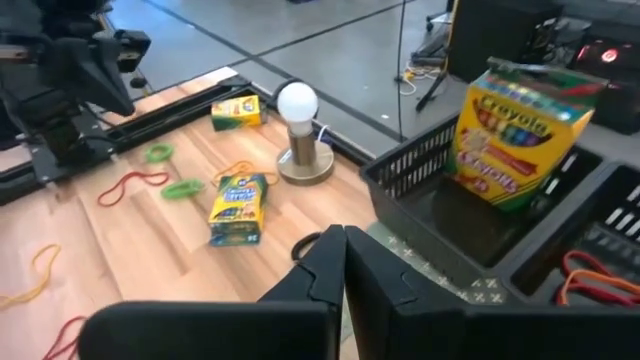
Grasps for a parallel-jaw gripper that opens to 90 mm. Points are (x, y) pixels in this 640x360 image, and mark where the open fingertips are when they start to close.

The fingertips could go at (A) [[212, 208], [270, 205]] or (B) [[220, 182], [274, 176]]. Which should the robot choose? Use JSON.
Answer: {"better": "A", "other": "slips"}

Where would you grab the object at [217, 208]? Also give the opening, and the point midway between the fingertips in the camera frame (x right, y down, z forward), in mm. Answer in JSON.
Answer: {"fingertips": [[207, 229], [268, 213]], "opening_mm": 90, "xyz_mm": [-115, 57, 475]}

